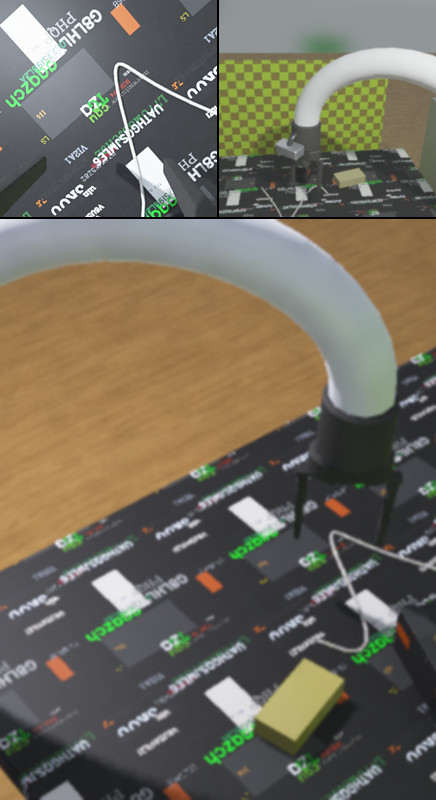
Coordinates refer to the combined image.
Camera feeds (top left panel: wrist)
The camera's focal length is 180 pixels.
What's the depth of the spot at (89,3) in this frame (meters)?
The camera is 0.18 meters from the spot at (89,3).
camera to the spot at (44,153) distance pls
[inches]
Somewhere near 8 inches.
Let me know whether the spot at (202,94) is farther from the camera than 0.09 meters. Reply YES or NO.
YES.
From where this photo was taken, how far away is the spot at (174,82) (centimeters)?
Its depth is about 18 centimeters.
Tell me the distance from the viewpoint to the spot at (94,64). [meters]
Close to 0.18 meters.
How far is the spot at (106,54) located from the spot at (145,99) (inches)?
About 2 inches.
